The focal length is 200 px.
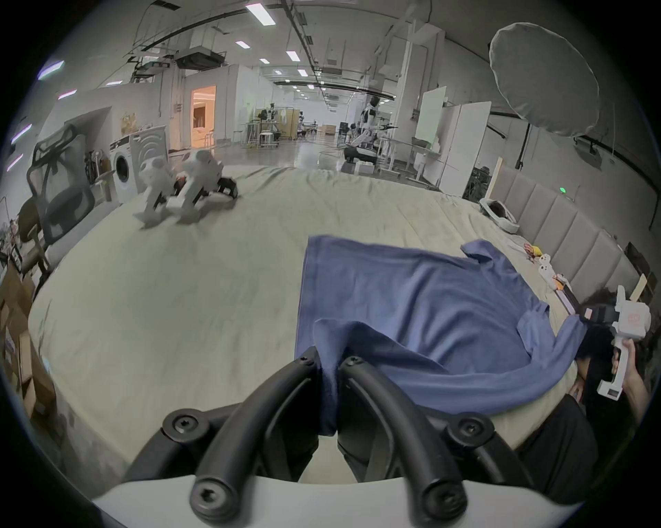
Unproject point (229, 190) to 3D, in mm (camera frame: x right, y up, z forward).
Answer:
(-322, 238, 541)

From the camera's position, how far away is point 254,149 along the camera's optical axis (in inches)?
173.39

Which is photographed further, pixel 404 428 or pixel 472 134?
pixel 472 134

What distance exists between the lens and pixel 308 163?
3581 millimetres

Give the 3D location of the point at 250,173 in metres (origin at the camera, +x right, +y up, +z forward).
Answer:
(-0.376, 0.433, 0.805)

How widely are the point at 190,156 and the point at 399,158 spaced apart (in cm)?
576.5

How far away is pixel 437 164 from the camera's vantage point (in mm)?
3199

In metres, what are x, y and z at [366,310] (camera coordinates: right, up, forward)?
(0.054, -0.069, 0.285)

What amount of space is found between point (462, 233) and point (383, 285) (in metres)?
0.499

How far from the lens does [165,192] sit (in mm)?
428

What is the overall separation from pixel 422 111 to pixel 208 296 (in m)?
5.043

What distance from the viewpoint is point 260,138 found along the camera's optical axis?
4538 mm

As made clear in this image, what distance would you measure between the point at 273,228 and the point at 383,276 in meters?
0.269

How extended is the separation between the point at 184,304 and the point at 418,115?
6.444 metres

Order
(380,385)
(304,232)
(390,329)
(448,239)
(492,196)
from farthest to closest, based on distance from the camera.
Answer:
(492,196) → (448,239) → (304,232) → (390,329) → (380,385)

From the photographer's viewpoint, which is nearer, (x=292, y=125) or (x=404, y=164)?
(x=404, y=164)

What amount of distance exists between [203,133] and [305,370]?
7775 mm

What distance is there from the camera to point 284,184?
0.700 m

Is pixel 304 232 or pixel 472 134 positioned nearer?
pixel 304 232

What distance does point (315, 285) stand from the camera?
0.313 m

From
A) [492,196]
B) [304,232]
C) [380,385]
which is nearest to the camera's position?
[380,385]

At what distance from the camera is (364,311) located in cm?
28.2

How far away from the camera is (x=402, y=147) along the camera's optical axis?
14.893ft
